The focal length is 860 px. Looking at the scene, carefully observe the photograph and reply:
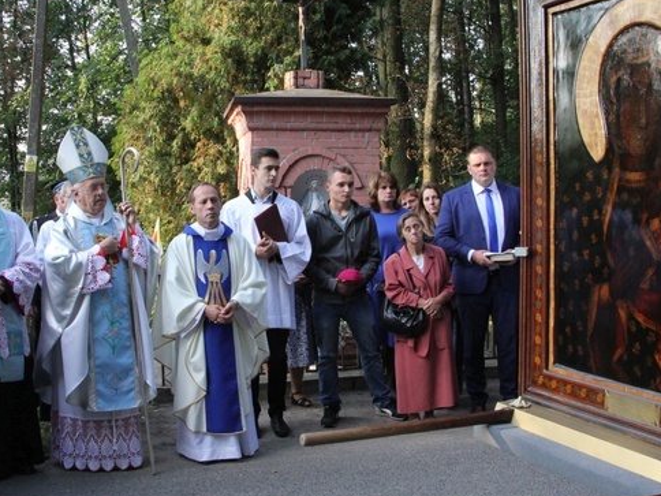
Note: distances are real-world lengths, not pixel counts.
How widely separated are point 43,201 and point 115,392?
73.6 feet

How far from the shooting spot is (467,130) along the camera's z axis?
24.6m

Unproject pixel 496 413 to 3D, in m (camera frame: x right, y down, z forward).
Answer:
(0.74, 0.74, 3.93)

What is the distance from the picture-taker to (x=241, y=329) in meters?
5.99

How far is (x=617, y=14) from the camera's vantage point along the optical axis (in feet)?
11.1

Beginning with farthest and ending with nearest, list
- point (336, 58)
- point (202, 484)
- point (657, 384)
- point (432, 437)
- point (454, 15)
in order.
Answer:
point (454, 15)
point (336, 58)
point (432, 437)
point (202, 484)
point (657, 384)

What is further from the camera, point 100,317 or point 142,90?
point 142,90

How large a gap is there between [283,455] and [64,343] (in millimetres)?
1627

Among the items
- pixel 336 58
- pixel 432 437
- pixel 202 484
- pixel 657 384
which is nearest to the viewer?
pixel 657 384

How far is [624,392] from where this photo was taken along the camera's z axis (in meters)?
3.51

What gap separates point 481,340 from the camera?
6.57 meters

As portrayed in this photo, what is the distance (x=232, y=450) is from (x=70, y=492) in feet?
3.62

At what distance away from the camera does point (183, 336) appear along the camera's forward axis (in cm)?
584

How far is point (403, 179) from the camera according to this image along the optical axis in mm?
18196

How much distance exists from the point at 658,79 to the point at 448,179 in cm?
1803

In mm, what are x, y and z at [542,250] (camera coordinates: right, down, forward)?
(936, 11, 3886)

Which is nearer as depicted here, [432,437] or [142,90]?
[432,437]

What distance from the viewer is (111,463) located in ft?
18.3

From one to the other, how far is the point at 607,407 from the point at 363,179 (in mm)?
5757

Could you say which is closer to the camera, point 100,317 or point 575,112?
point 575,112

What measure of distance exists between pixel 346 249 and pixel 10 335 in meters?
2.54

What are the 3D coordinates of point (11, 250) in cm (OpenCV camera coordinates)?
(-205, 2, 544)

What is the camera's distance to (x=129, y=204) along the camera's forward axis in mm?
5679
